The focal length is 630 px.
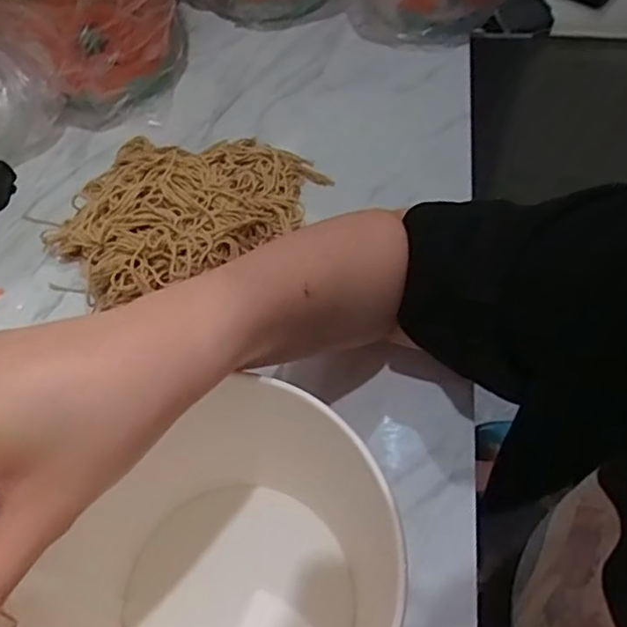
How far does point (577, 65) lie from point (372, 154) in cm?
37.3

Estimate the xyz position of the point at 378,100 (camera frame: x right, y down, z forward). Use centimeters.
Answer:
(6.0, -19.8, 57.8)

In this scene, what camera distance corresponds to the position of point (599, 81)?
2.471 feet

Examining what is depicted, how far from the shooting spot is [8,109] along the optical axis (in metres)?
0.519

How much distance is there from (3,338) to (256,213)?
278 millimetres

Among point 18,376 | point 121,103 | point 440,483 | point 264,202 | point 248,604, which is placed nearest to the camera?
point 18,376

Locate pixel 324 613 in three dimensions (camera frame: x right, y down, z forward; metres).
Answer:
(0.006, 0.167, 0.359)

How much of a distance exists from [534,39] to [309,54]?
28.9 cm

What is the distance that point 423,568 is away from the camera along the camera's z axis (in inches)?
14.75

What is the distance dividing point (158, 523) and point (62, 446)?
0.658 ft

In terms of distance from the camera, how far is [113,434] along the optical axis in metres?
0.213

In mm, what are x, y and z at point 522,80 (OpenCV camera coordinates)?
(248, -277, 741)

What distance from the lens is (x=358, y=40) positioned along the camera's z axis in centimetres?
64.0

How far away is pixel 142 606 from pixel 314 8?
0.574 meters

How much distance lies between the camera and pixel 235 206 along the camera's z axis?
0.463 metres

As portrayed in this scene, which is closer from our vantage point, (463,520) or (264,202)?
(463,520)

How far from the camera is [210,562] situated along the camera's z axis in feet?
1.230

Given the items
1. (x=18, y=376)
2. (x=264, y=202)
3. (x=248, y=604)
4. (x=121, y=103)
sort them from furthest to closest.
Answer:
1. (x=121, y=103)
2. (x=264, y=202)
3. (x=248, y=604)
4. (x=18, y=376)

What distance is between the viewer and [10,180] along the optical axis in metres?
0.548

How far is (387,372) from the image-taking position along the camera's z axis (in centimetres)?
44.5

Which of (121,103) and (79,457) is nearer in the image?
(79,457)

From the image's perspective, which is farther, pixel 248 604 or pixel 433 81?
pixel 433 81

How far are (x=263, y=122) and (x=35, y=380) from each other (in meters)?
0.434
